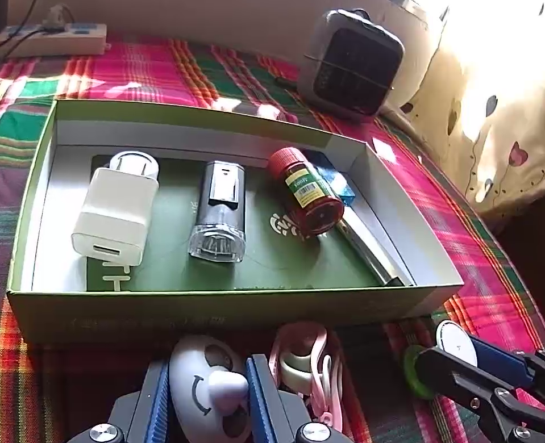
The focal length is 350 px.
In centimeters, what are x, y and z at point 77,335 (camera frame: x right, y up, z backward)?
(-7.2, -4.1, -11.0)

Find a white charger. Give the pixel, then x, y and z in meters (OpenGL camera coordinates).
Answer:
(115,216), at (-0.068, 0.003, -0.142)

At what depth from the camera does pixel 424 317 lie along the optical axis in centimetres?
21.7

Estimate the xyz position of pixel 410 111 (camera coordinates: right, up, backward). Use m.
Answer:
(0.281, 0.224, -0.644)

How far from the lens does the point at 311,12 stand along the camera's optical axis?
0.52 meters

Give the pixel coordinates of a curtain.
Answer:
[535,78]

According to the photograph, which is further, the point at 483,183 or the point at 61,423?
the point at 483,183

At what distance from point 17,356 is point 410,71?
2.340 feet

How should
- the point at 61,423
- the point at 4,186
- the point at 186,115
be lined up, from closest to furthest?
the point at 61,423 < the point at 4,186 < the point at 186,115

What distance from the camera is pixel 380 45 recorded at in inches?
15.01

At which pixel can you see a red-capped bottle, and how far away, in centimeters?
[306,193], 20.9 centimeters

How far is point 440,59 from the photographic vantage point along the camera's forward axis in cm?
56.3

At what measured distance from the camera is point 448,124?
596 mm

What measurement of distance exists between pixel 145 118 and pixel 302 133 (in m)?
0.12

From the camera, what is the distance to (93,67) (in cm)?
31.5

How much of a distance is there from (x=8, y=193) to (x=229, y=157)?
0.494 feet

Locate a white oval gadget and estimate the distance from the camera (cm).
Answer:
(207, 394), 10.0 cm

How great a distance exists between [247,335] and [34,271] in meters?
0.10

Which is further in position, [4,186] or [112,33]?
[112,33]

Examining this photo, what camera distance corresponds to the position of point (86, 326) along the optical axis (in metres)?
0.11

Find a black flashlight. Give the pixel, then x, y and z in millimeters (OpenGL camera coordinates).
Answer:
(219, 211), at (-26, 5, -173)

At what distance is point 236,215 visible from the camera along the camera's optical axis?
17.6 cm
